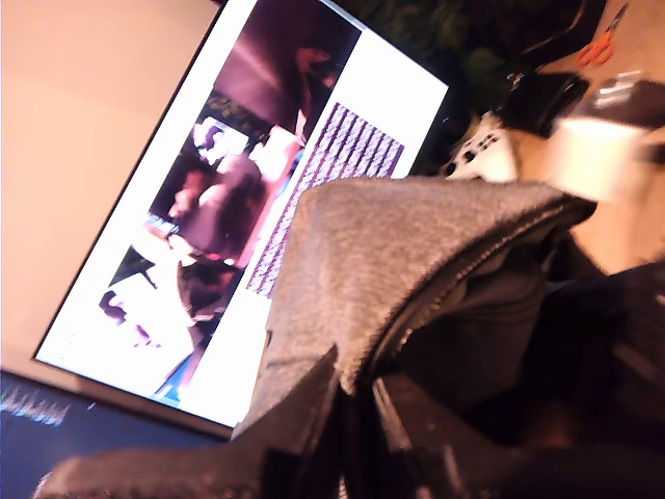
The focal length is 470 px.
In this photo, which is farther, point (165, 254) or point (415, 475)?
point (165, 254)

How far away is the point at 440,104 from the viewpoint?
0.656 metres

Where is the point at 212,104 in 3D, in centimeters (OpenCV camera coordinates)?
(-14.7, -17.5, 54.7)

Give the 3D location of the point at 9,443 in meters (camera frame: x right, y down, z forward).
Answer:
(-0.321, 0.183, 0.456)

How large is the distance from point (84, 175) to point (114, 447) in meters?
0.319

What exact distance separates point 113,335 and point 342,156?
343 mm

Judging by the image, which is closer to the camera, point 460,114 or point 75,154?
point 75,154

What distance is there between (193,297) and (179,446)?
16.6 centimetres

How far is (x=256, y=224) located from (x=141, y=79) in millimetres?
238

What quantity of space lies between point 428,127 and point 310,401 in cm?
60.6

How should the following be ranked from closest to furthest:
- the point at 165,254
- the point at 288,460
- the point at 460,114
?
the point at 288,460 → the point at 165,254 → the point at 460,114

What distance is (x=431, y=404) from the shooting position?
3.69 inches

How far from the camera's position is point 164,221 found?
20.98 inches

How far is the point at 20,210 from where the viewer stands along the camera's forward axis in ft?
1.811

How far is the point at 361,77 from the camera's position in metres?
0.610

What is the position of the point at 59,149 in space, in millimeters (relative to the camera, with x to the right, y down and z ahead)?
(-335, -127, 566)

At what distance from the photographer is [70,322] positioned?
50.2 cm

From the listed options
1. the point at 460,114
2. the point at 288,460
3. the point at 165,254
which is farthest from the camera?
the point at 460,114

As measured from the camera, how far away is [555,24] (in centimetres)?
67.6

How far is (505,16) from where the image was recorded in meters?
0.681

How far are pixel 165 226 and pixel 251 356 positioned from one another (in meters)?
0.184

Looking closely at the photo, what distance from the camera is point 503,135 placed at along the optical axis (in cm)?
65.7

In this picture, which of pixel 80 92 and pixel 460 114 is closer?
pixel 80 92
